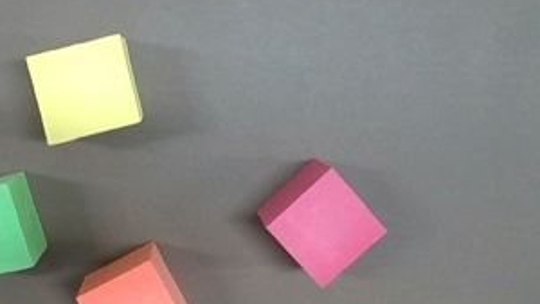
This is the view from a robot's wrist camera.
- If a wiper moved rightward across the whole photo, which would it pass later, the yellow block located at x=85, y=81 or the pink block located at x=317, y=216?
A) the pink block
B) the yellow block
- A)
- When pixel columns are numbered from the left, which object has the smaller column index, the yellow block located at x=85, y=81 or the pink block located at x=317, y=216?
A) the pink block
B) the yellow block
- B)
